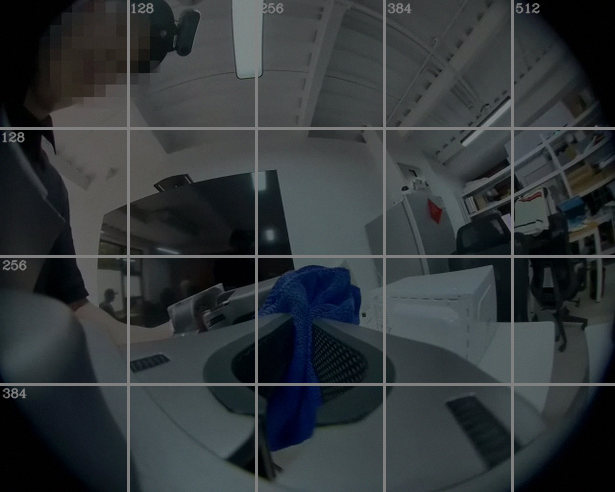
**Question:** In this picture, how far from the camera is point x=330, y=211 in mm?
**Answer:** 1305

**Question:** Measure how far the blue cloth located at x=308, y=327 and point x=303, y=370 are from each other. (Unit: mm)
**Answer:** 38

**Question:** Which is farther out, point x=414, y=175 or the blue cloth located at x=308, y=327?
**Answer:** point x=414, y=175

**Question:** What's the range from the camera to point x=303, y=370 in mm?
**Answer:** 94

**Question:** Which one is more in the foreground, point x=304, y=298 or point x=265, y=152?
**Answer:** point x=304, y=298

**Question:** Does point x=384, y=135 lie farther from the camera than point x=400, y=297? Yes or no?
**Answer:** Yes

